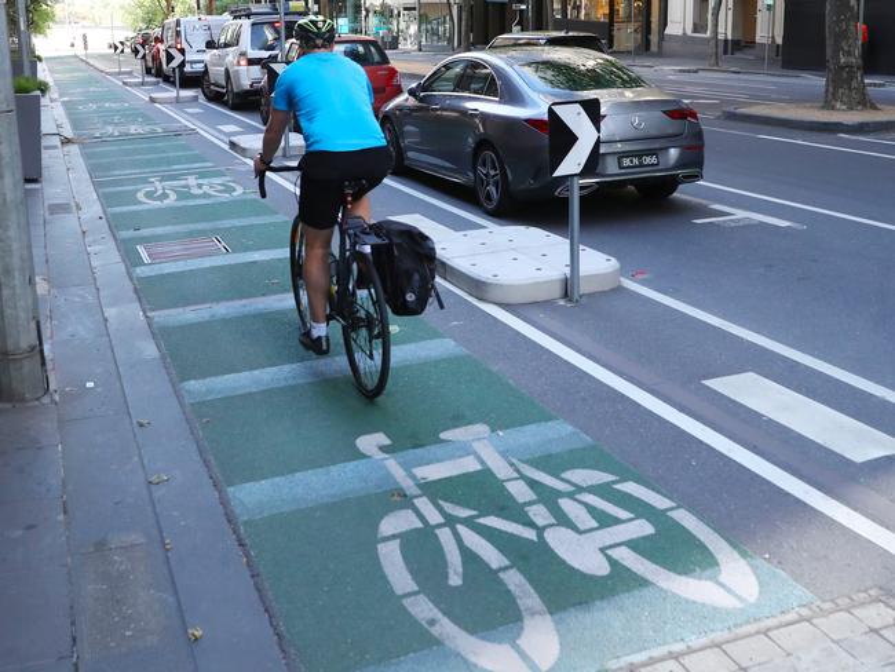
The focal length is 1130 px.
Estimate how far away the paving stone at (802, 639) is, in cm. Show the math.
Edge pixels: (767, 633), (829, 641)
Real size: about 20.2 cm
Size in the image = sqrt((829 - 767)^2 + (641 - 633)^2) = 63 px
Depth = focal length * real size / size in the image = 1130 * 20.2 / 63 = 362.3 cm
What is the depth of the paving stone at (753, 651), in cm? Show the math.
Edge pixels: (722, 646), (784, 655)
Real size: about 20.0 cm
Size in the image = sqrt((784 - 722)^2 + (655 - 646)^2) = 63 px
Depth = focal length * real size / size in the image = 1130 * 20.0 / 63 = 358.7 cm
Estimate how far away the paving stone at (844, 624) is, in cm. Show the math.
Edge pixels: (812, 620), (868, 629)
Real size: about 18.9 cm
Size in the image = sqrt((868 - 812)^2 + (629 - 620)^2) = 57 px
Depth = focal length * real size / size in the image = 1130 * 18.9 / 57 = 374.7 cm
